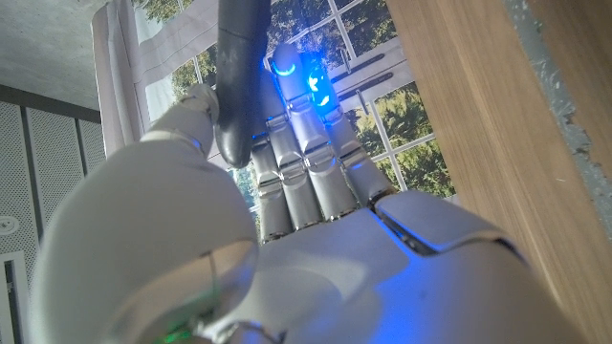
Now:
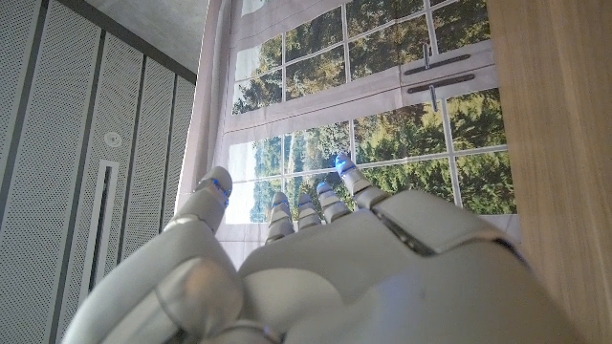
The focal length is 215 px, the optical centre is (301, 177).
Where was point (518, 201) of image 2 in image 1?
[454, 181]
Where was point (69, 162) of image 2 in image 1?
out of view
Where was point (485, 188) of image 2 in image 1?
[426, 177]
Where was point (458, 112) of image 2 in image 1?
[387, 111]
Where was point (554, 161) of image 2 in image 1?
[476, 153]
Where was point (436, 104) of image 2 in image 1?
[366, 107]
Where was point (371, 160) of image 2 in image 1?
hidden
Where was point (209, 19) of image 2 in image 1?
[98, 53]
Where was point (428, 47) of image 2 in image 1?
[346, 51]
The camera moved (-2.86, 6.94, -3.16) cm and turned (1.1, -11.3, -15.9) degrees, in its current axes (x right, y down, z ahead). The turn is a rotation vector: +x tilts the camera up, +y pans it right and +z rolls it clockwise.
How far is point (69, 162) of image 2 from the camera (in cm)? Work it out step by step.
Same point in image 1: out of view, so can't triangulate
Depth ≈ 95.4 cm
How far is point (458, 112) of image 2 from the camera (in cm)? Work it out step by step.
Same point in image 1: (387, 111)
Lens distortion: small
Without the rotation = (387, 111) rotated by (-1.1, 11.3, 15.9) degrees = (457, 143)
Shift in y = 143 - 112 = 31 px
Pixels from centre = 143 - 177 = -34 px
Depth = (focal length × move down - pixels from centre × move ahead) / shift = (215 × 6.94 - (-34) × (-3.16)) / 31 = (1492.1 - 107.44) / 31 = 1384.66 / 31 = 44.7 cm
